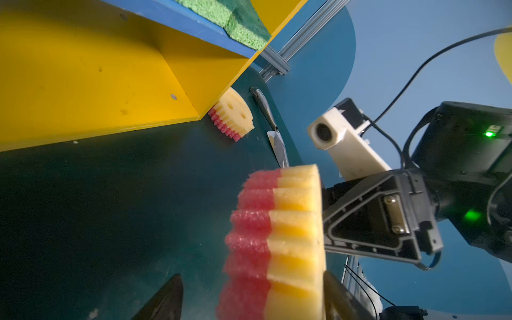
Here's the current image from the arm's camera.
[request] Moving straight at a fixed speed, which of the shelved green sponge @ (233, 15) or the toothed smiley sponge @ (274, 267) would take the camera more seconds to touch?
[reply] the shelved green sponge
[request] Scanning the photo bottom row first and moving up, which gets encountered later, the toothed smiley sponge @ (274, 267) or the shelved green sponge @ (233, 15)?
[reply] the shelved green sponge
